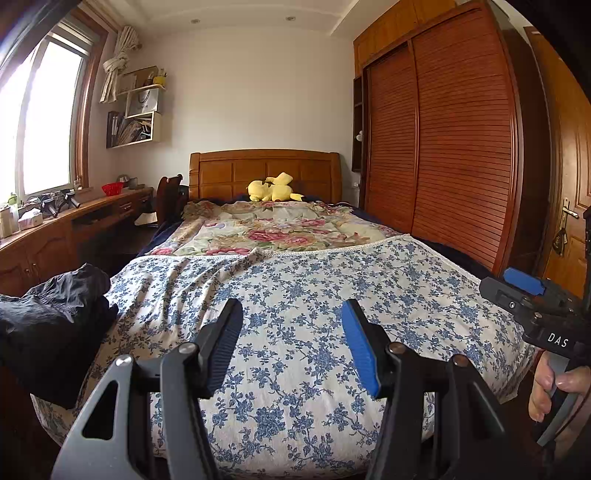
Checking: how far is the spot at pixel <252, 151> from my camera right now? 6.4 ft
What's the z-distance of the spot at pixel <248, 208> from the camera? 5.6 ft
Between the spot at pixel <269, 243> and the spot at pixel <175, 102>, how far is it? 5.8 ft
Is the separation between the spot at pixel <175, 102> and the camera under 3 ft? no
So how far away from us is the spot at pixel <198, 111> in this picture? 5.7 ft
